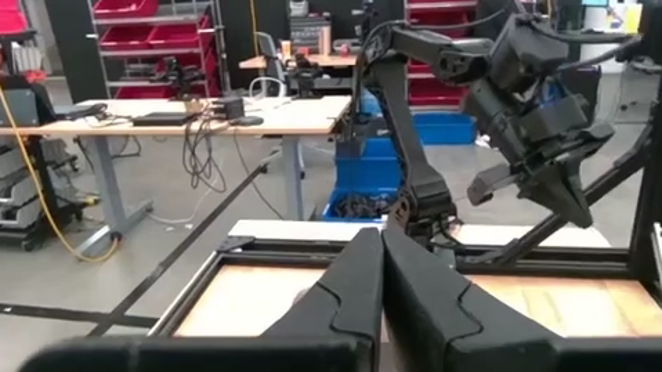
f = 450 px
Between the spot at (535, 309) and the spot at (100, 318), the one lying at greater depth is the spot at (100, 318).
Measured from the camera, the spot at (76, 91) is 538 centimetres away.
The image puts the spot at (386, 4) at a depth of 443 centimetres.
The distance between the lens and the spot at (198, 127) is 214 centimetres.
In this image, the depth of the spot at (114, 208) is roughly 287 centimetres.
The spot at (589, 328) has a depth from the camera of 62 centimetres.
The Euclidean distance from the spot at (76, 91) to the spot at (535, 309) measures 594 centimetres.
